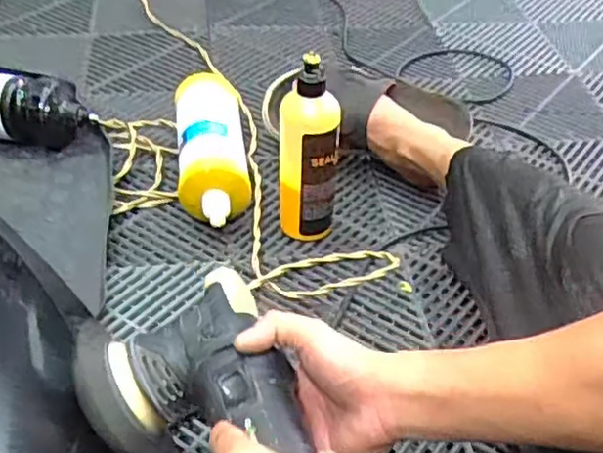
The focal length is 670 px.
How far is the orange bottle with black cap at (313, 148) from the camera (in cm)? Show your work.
Endpoints: (310, 53), (310, 241)
Real size: about 20.6 cm
Apparent size = 241 - 53 = 188 px
Distance = focal length * real size / apparent size = 670 * 20.6 / 188 = 73.4 cm
